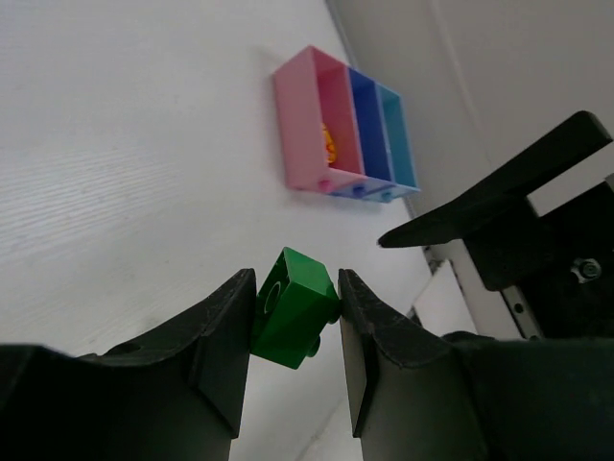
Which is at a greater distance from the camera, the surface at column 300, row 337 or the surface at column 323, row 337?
the surface at column 323, row 337
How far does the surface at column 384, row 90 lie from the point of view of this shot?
59.0 centimetres
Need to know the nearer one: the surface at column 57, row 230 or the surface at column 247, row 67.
the surface at column 57, row 230
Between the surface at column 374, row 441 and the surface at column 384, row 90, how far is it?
59.1 centimetres
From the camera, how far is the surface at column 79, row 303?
28.7 centimetres
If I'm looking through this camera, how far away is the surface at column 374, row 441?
7.4 centimetres
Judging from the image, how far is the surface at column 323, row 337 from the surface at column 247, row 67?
35.6 centimetres
